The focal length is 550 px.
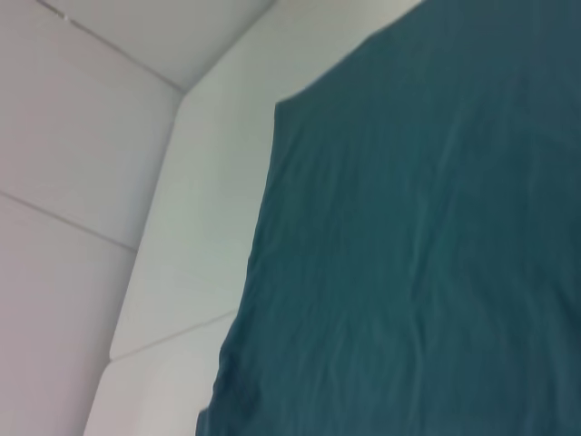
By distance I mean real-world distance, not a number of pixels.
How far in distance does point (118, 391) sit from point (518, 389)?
64.9 centimetres

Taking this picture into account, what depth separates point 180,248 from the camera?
0.874 meters

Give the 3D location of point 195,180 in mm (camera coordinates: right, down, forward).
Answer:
(-174, -69, 951)

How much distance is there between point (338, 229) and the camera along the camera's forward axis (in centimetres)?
55.8

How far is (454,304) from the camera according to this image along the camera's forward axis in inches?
15.93

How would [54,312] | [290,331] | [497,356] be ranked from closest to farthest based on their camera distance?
[497,356]
[290,331]
[54,312]

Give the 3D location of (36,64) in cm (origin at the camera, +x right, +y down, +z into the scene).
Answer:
(-48.3, -28.8, 103.3)

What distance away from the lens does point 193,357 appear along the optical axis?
68.9 centimetres

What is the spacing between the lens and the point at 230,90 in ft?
3.301

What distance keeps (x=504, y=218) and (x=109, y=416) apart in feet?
2.162

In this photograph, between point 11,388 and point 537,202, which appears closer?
point 537,202

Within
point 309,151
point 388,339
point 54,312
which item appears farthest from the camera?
point 54,312

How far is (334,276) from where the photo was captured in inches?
20.91

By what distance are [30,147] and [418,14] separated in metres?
0.719

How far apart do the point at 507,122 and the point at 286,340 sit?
287 millimetres

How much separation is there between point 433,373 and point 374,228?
6.28 inches

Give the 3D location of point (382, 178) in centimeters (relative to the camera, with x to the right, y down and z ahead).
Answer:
(8.4, -4.0, 53.6)

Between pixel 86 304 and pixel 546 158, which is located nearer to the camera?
pixel 546 158

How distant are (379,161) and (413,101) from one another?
6.8cm

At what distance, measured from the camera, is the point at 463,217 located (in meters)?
0.434

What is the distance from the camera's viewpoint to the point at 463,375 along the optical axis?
14.74 inches

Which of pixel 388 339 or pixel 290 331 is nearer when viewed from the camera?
pixel 388 339

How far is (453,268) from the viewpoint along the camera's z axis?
0.419 m
